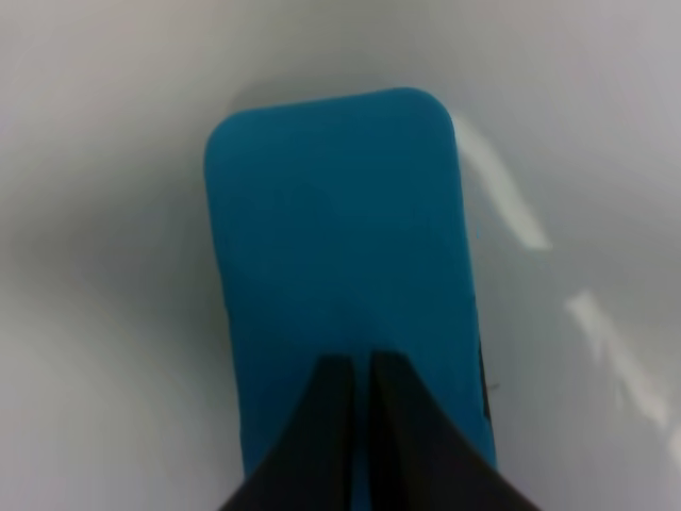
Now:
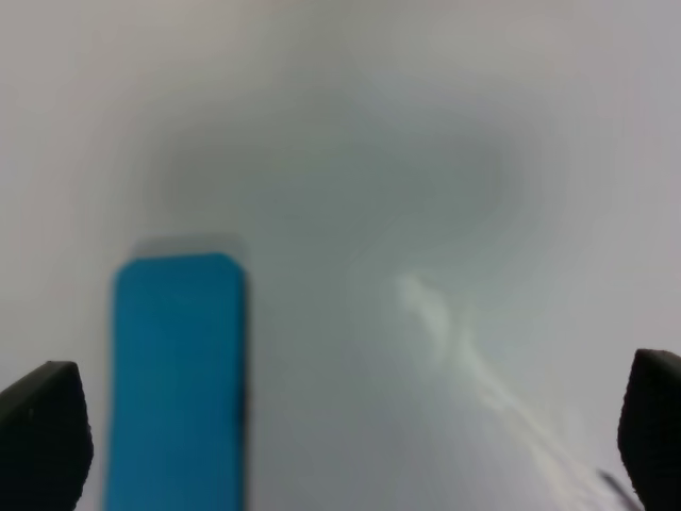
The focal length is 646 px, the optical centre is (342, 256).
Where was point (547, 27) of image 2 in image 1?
out of view
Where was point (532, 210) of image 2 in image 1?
out of view
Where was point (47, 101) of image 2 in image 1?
out of view
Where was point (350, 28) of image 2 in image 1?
out of view
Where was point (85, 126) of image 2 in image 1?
out of view
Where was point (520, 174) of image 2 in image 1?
out of view
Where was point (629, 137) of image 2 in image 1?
out of view
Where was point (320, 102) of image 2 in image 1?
out of view
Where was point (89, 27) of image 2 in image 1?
out of view
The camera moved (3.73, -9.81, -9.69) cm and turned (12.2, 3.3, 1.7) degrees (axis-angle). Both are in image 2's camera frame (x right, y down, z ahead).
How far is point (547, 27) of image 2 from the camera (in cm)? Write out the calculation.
Same point in image 1: out of view, so can't triangulate
Depth ≈ 30.6 cm
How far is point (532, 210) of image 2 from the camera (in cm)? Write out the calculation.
Same point in image 1: out of view, so can't triangulate
Depth ≈ 28.2 cm
